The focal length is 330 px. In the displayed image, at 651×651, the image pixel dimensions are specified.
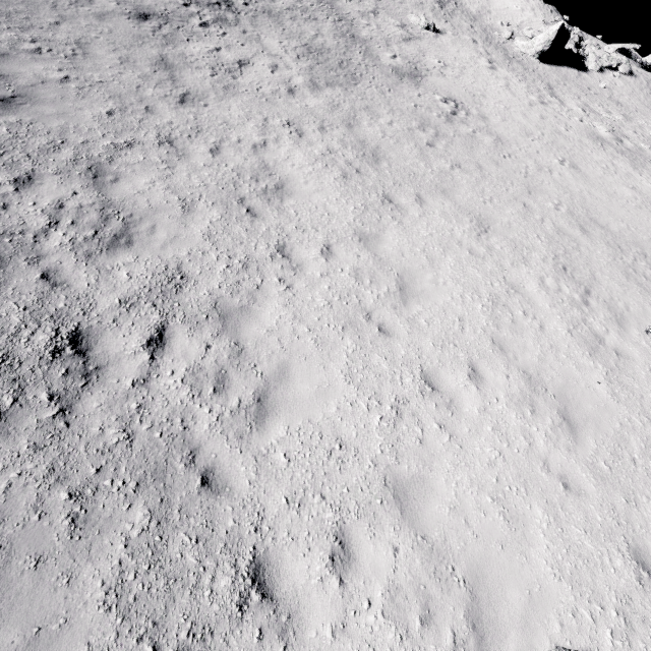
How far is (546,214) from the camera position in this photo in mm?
11180

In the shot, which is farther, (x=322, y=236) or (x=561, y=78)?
(x=561, y=78)

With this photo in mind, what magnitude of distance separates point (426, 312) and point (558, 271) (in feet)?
16.3

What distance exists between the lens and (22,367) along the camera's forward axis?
437 centimetres

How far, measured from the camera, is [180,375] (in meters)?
5.10

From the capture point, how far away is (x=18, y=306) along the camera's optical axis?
189 inches

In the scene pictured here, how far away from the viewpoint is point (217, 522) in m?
4.22

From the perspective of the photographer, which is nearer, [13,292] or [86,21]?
[13,292]

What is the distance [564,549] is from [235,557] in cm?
496

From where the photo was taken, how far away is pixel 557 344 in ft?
25.1

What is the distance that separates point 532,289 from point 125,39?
13.8 metres

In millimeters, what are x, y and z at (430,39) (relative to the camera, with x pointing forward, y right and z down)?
(21594, 6984, -18996)

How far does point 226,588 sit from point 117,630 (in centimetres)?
110

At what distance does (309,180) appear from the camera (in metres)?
9.10

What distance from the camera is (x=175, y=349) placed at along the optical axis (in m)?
5.30

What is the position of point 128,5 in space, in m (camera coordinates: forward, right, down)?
(10.91, -6.60, -10.73)

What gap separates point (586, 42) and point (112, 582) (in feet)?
146

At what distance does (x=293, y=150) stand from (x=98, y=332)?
7.58 metres

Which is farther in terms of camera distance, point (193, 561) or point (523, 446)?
point (523, 446)

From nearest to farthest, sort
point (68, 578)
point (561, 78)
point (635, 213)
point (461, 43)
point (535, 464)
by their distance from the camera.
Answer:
point (68, 578)
point (535, 464)
point (635, 213)
point (461, 43)
point (561, 78)

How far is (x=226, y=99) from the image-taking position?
10.1 metres

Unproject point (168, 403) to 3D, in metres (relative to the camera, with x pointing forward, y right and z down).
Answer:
(4.82, -2.33, 1.15)

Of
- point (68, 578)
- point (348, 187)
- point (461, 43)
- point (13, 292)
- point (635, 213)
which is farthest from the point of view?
point (461, 43)
